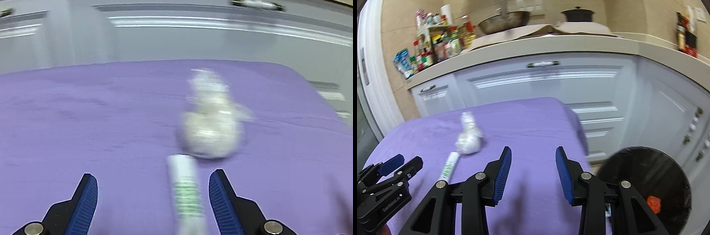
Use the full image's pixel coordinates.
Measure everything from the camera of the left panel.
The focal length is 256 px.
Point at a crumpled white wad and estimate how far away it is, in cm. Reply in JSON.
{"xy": [210, 127], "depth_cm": 21.5}
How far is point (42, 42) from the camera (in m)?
0.54
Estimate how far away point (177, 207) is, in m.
0.18
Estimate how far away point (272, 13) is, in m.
0.48
